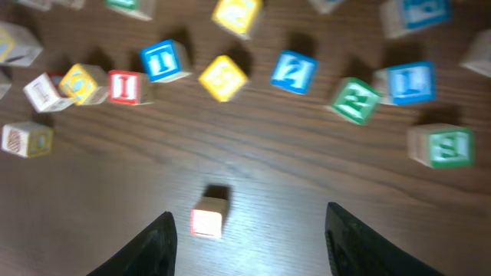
<question>To put the red-edged block at (130, 85) dead centre, is aiming the camera a bit more to the left the correct fix?</question>
<answer>yes</answer>
<question>From the camera's viewpoint, would 'go left of the yellow block at (235, 12)' be a good hint for finding the wooden block at (84, 81)?</question>
<answer>yes</answer>
<question>If the yellow block at (235, 12) tows the red-edged block at (130, 85) behind it, which way is the pair heading in the image, left or right?</question>
<answer>right</answer>
<question>If a pan meant to centre the wooden block at (84, 81) went the right way but far too far, which edge of the view would the wooden block at (84, 81) drift toward, left or right?</question>
<answer>right</answer>
